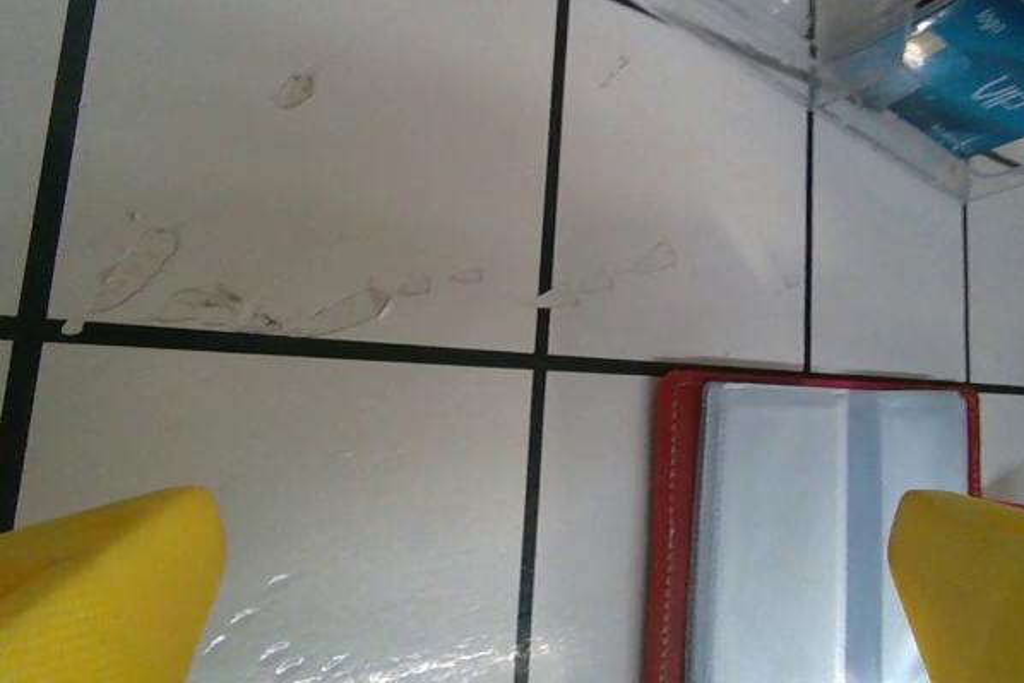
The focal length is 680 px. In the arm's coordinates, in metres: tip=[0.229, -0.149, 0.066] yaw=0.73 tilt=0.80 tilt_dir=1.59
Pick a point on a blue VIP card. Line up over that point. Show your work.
Blue VIP card: pixel (987, 74)
Going straight down, the gripper lands at: (398, 464)
Error right in the picture: about 0.183 m
Error up in the picture: about 0.114 m
Picture right, in the arm's axes = (cos(yaw), sin(yaw)) = (cos(0.73), sin(0.73)) = (0.745, 0.667)
Picture up, in the arm's axes = (-sin(yaw), cos(yaw)) = (-0.667, 0.745)
Move = error right * picture right + error up * picture up = 0.183 * (0.745, 0.667) + 0.114 * (-0.667, 0.745) = (0.060, 0.207) m
Goal = tip + move = (0.229, -0.149) + (0.060, 0.207) = (0.289, 0.058) m
Distance to move = sqrt(0.060^2 + 0.207^2) = 0.216 m
Lined up to begin with (within 0.02 m)? 0.216 >= 0.02, so no
